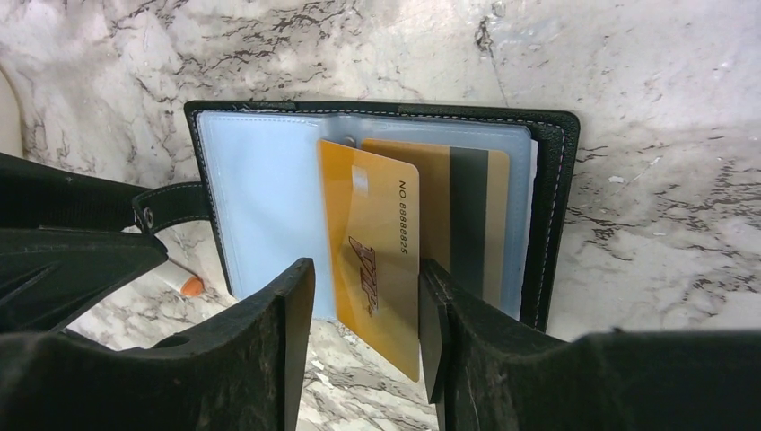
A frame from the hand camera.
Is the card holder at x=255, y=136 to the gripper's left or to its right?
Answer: left
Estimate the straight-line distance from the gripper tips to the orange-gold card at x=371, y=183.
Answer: 3.5 cm
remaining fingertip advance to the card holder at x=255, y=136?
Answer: 4.5 cm
